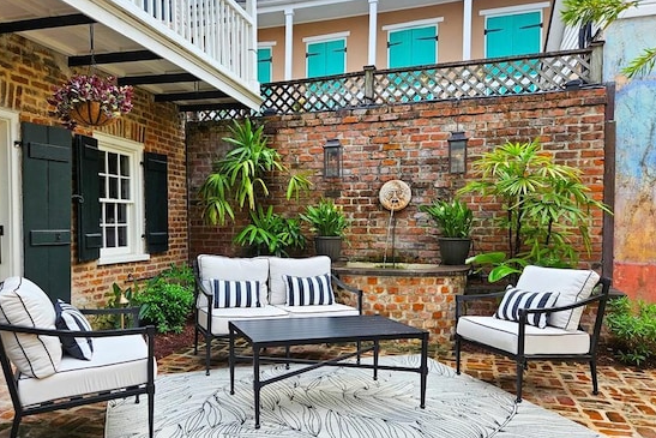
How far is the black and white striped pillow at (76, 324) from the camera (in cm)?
300.8
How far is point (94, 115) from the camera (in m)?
4.035
